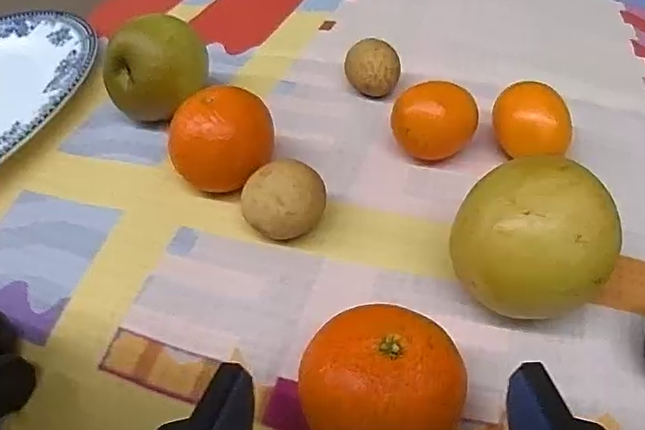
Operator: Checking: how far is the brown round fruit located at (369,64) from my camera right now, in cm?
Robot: 22.8 cm
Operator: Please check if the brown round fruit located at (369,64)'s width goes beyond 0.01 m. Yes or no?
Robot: yes
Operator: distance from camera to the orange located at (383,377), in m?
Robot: 0.115 m
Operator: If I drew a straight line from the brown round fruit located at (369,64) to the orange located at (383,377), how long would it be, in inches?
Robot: 6.1 in
